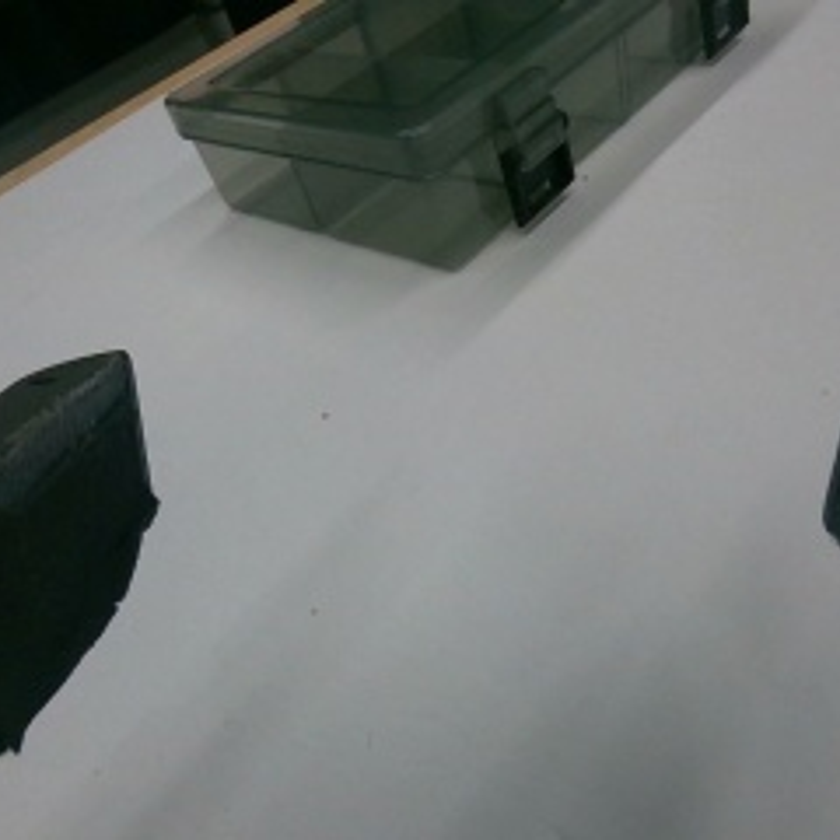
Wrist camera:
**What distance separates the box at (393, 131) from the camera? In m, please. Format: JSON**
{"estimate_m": 0.204}

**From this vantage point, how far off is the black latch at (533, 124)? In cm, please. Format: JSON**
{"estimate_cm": 22.0}

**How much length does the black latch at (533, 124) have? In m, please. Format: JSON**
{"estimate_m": 0.038}

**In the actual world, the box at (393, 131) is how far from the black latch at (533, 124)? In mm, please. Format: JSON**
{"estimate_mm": 44}

